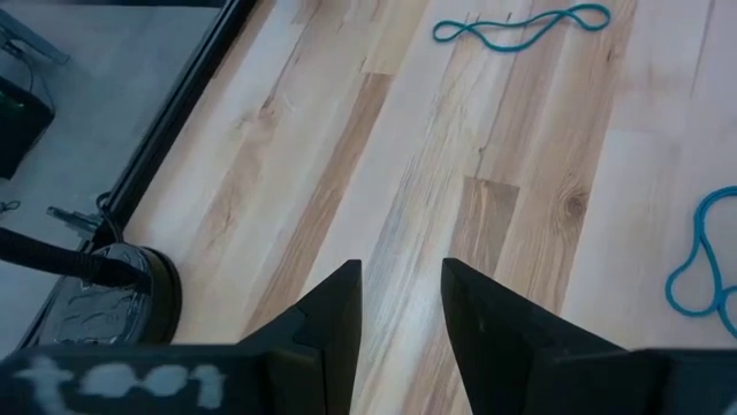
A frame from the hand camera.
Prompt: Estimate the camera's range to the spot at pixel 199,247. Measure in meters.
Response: Somewhere near 0.338 m.

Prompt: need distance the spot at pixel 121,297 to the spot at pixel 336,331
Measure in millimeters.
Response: That's roughly 319 mm.

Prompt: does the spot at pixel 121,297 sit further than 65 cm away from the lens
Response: no

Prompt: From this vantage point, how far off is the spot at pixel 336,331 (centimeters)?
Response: The camera is 6.6 cm from the spot at pixel 336,331.

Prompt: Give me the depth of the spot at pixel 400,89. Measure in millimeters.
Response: The spot at pixel 400,89 sits about 334 mm away.

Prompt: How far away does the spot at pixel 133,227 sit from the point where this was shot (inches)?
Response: It's roughly 14.8 in from the lens.

